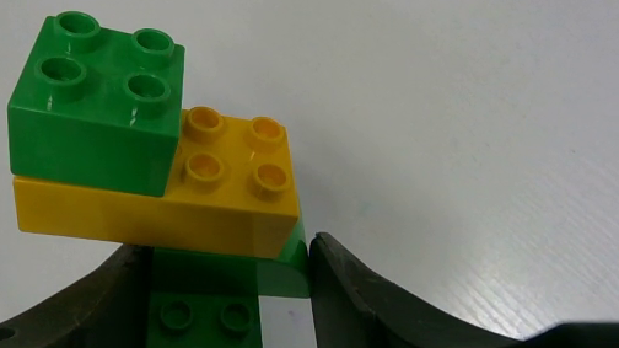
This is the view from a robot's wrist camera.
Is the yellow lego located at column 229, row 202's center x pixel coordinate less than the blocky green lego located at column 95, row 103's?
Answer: no
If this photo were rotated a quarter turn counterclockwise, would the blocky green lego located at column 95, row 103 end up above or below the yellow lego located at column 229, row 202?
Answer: below
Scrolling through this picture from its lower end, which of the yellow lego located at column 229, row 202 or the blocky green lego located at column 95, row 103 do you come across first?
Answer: the yellow lego
